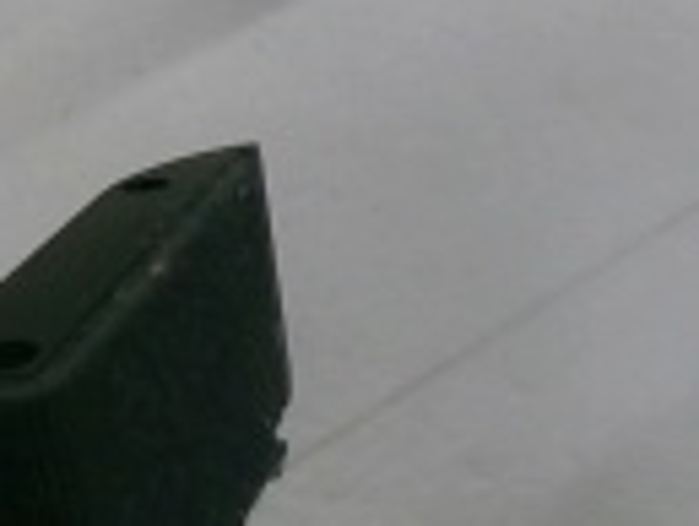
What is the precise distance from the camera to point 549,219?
166 millimetres

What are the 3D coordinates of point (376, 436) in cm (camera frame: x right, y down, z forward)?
(0.4, 2.2, 15.2)

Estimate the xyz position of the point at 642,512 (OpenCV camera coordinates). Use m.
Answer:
(0.036, 0.031, 0.140)

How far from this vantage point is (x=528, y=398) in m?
0.151

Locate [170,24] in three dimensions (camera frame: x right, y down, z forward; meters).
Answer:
(-0.026, -0.037, 0.196)

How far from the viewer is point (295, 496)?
15.0 cm

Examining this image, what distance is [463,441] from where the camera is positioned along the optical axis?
0.150 metres

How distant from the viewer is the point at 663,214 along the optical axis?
16.3 cm

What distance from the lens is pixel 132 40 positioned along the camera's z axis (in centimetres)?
19.5

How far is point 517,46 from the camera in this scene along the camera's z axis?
184mm

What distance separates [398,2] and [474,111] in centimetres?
2.5

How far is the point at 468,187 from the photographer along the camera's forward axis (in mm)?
171

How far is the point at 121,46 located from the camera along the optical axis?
0.194 metres
